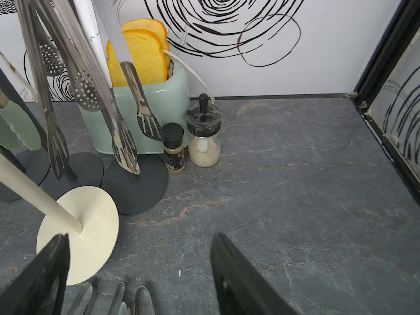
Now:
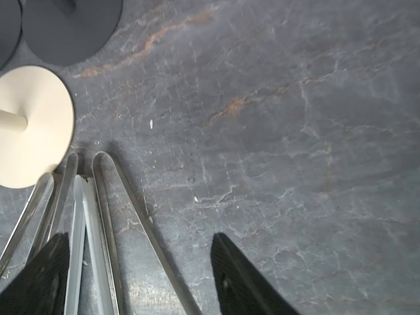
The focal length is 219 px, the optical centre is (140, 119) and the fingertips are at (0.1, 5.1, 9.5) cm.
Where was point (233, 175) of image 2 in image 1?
out of view
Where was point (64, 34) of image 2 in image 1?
[127, 193]
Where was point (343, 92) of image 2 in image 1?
[314, 279]
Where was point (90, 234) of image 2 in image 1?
out of view
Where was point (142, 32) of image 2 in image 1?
[178, 204]
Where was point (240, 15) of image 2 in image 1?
[241, 208]
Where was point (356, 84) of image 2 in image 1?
[322, 275]
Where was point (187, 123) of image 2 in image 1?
[206, 278]
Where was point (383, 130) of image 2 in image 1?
out of view
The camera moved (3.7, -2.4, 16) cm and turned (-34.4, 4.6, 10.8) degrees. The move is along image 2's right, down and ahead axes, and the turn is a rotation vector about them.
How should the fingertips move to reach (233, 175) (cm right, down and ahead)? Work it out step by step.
Same point in image 1: out of view, so can't triangulate
Depth ~ 20.8 cm
Right of the camera ~ 8.8 cm
Down from the camera ~ 4.9 cm
Offset = (right, down, depth) - fingertips = (8.8, 4.9, 20.8) - (0.1, 5.1, 9.5) = (8.7, -0.2, 11.3) cm
Between the fingers? no
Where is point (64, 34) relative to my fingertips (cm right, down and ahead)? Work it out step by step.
Same point in image 1: (127, 193)
Lens distortion: small
Without the rotation = (127, 193) rotated by (34.4, -4.6, -10.8) degrees = (111, 61)
Disparity in x = 111 - 64 = 47 px
Pixels from centre = 111 - 140 = -29 px
Depth = (focal length * move right - pixels from centre * move ahead) / disparity = (219 * 3.7 - (-29) * 16) / 47 = (810.3 - (-464)) / 47 = 1274.3 / 47 = 27.1 cm
Right of the camera ~ -9.3 cm
Down from the camera ~ -9.8 cm
Offset = (right, down, depth) - fingertips = (-9.3, -9.8, 27.1) - (0.1, 5.1, 9.5) = (-9.4, -14.9, 17.6) cm
Between the fingers? no
